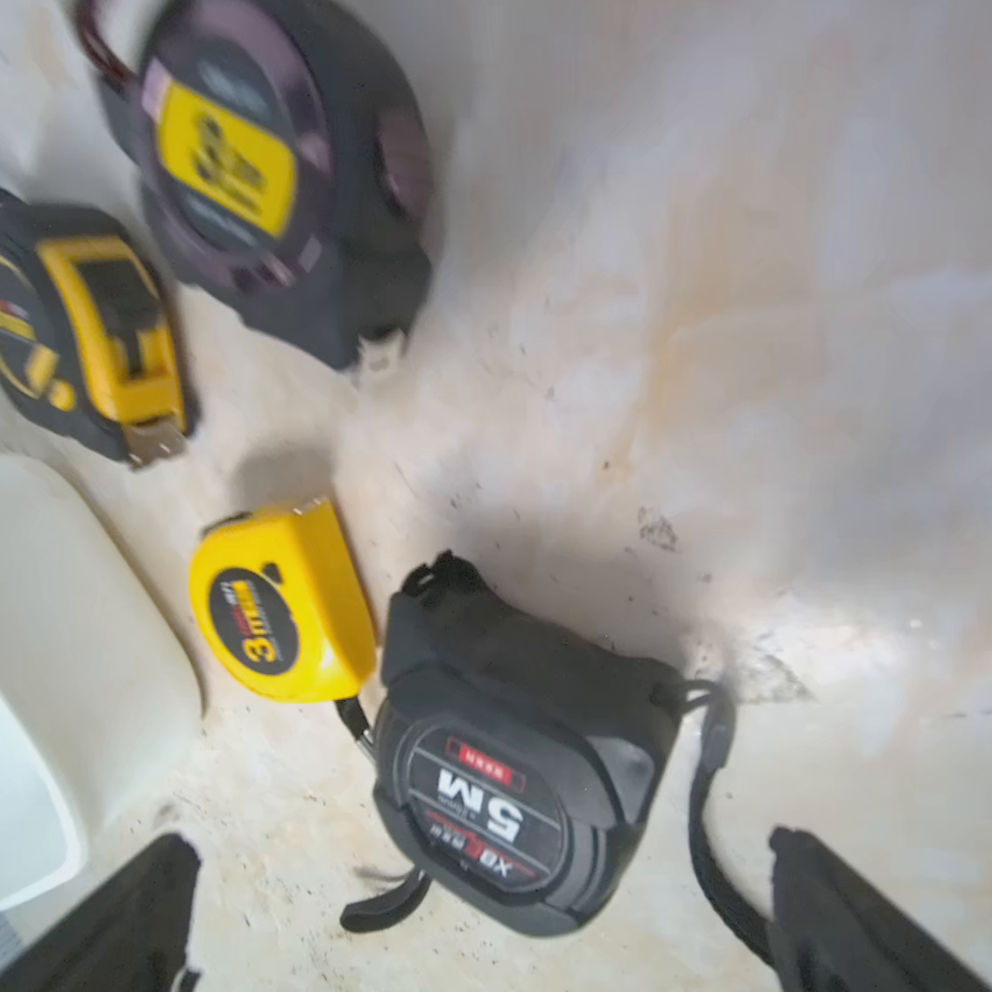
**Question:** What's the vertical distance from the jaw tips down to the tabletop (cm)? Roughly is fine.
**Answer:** 6 cm

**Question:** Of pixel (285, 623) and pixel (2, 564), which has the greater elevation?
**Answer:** pixel (2, 564)

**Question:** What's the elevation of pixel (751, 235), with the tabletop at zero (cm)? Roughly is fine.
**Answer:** 0 cm

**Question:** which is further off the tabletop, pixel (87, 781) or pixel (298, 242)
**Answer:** pixel (87, 781)

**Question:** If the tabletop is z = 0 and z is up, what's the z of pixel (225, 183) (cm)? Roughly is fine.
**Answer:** 3 cm

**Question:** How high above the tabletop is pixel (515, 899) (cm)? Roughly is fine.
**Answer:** 4 cm

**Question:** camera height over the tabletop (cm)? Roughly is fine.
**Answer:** 12 cm

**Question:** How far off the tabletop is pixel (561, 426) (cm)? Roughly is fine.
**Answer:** 0 cm

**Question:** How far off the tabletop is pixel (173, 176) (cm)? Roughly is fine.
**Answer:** 3 cm

